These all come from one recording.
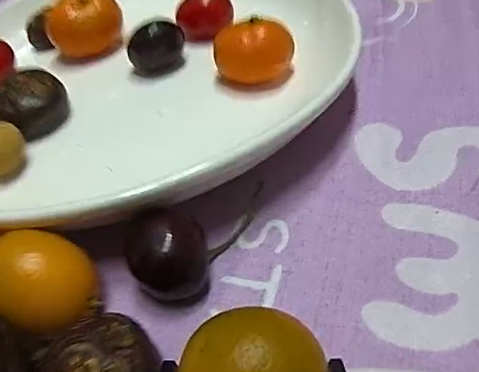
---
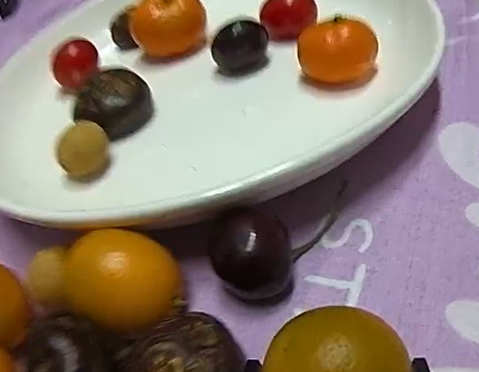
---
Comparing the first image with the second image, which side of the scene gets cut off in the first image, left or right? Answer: left
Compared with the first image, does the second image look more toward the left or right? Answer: left
